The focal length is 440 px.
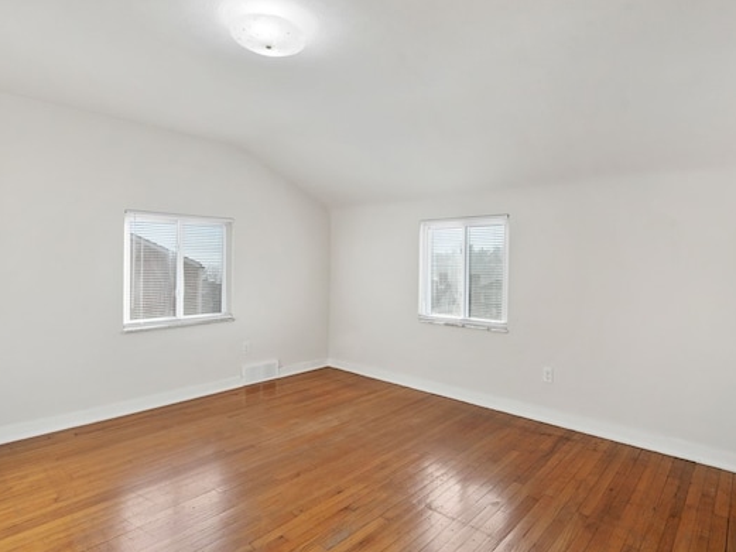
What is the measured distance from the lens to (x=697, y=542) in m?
2.10

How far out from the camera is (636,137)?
289 centimetres

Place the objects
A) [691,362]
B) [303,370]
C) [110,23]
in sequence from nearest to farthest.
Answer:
1. [110,23]
2. [691,362]
3. [303,370]

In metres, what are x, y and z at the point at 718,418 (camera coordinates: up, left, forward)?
(-0.99, -2.44, 2.89)

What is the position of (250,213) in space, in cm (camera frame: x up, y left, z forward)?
(67, 126, 484)

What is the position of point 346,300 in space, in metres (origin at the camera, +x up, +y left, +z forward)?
(-0.30, 0.25, 5.53)

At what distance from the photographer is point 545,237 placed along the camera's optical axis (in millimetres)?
3771

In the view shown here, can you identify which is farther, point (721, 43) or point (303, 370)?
point (303, 370)

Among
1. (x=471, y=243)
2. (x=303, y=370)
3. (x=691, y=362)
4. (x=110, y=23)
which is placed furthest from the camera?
(x=303, y=370)

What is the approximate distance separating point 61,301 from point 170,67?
2.07 metres

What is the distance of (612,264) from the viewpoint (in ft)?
11.1

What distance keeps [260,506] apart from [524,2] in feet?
9.69

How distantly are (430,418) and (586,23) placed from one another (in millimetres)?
3104

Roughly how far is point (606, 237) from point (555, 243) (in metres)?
0.41

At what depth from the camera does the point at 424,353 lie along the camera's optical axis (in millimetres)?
4718

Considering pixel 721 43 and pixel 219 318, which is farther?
pixel 219 318

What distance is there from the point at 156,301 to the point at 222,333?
2.39 ft

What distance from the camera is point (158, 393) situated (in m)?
4.19

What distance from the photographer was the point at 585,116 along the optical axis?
2843 mm

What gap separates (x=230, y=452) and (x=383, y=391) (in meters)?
1.84

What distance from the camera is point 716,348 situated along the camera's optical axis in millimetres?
2910

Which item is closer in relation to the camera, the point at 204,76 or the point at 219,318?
the point at 204,76

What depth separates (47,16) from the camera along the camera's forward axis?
243 cm
